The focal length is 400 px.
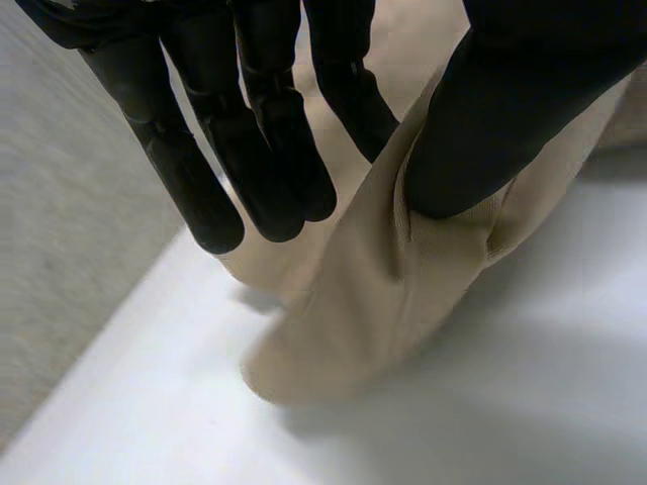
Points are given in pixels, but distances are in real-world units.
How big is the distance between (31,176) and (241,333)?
0.357 m

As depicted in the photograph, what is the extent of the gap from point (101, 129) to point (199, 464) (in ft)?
1.485

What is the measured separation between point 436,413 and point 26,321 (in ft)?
1.624

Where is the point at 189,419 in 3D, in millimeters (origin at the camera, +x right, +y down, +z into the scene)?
(-102, 132, 299)

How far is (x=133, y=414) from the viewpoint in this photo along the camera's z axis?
1.147 feet

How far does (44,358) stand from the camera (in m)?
0.481

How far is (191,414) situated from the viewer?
0.302m

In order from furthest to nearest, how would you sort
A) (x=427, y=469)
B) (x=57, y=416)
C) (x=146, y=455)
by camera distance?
1. (x=57, y=416)
2. (x=146, y=455)
3. (x=427, y=469)

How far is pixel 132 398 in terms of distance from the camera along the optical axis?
14.51 inches

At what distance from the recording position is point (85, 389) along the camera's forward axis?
438 mm

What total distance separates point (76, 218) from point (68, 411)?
0.762ft

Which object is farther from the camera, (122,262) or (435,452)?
(122,262)

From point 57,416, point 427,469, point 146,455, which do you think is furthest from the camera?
point 57,416

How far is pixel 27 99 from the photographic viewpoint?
47.7 centimetres

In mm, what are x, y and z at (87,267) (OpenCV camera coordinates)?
(-307, 28, 511)

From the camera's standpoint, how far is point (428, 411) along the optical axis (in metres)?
0.198

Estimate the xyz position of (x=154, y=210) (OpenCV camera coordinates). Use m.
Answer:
(-0.243, -0.050, 0.564)

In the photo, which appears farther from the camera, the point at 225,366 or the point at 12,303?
the point at 12,303

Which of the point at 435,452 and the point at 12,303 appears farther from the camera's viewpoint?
the point at 12,303

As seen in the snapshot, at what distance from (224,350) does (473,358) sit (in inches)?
8.12

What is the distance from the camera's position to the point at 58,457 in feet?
1.248

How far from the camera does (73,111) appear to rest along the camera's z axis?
0.505m
